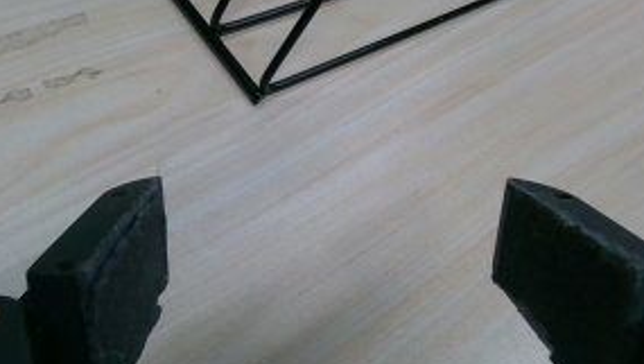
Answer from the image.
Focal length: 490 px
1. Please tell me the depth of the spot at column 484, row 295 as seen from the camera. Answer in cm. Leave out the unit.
16.0
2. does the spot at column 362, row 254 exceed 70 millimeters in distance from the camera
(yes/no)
yes
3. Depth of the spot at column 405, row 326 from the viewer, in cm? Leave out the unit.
14.8
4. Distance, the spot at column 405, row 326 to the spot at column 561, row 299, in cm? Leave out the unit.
6.7
